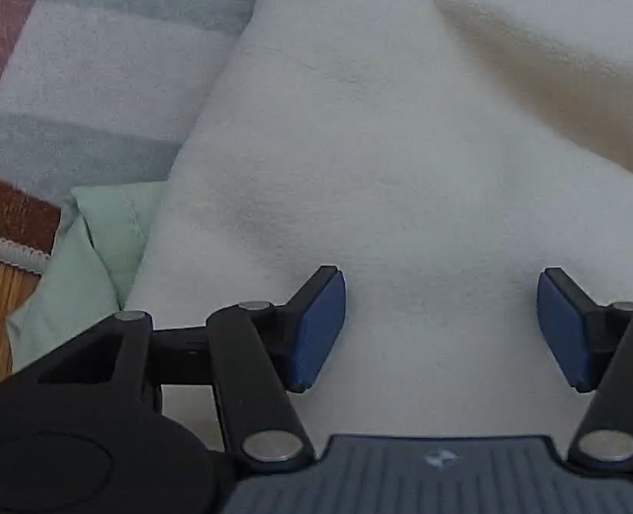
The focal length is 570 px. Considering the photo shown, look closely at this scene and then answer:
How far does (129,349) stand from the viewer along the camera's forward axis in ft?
0.297

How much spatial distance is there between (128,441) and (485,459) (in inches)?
1.69

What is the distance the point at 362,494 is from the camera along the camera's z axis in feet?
0.193

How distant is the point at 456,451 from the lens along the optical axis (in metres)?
0.064

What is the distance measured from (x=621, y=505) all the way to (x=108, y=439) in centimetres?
6.0

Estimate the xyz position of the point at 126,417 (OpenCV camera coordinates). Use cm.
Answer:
(-2.6, 2.2, 7.1)

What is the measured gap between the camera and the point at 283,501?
0.194 feet

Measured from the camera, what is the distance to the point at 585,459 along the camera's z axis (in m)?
0.059

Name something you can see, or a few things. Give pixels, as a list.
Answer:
- cream sweatshirt (469, 57)

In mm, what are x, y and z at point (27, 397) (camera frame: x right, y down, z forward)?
(-43, 22, 74)

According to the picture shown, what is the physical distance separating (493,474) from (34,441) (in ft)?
0.186

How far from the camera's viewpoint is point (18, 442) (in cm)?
6.5

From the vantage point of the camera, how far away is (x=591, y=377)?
0.323ft

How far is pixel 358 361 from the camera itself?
5.98 inches
